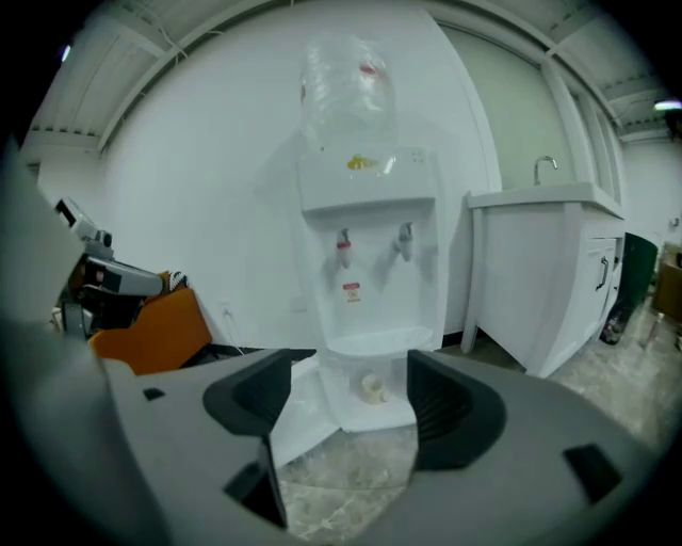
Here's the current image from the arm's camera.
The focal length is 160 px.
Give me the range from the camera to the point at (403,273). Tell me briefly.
The point at (403,273) lies at roughly 322 mm from the camera.

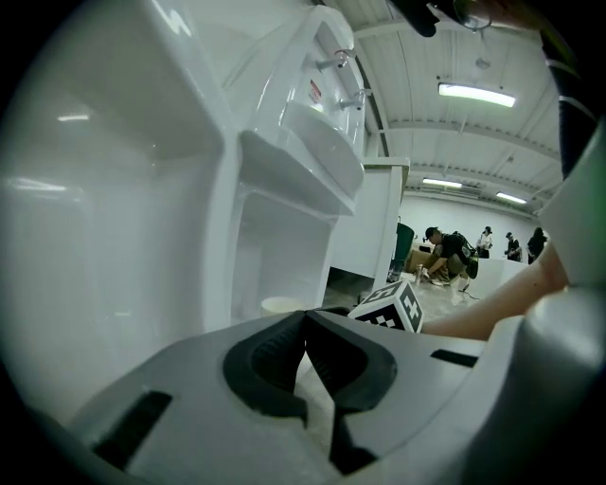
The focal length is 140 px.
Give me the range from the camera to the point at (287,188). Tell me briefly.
The point at (287,188) lies at roughly 169 mm from the camera.

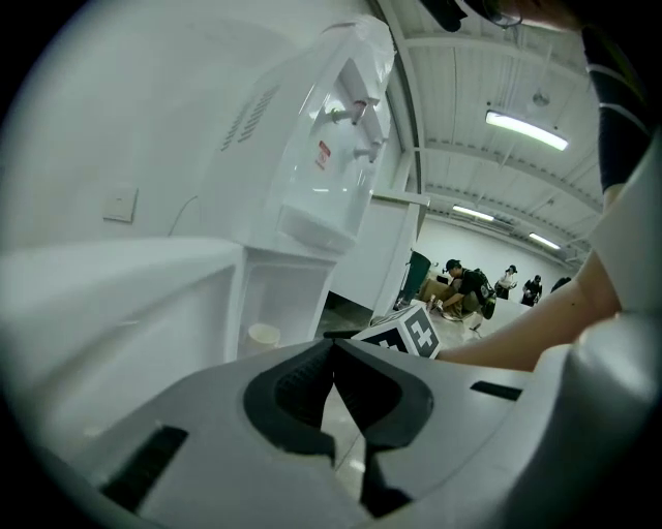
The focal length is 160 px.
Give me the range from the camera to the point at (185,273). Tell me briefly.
The point at (185,273) lies at roughly 83 mm from the camera.

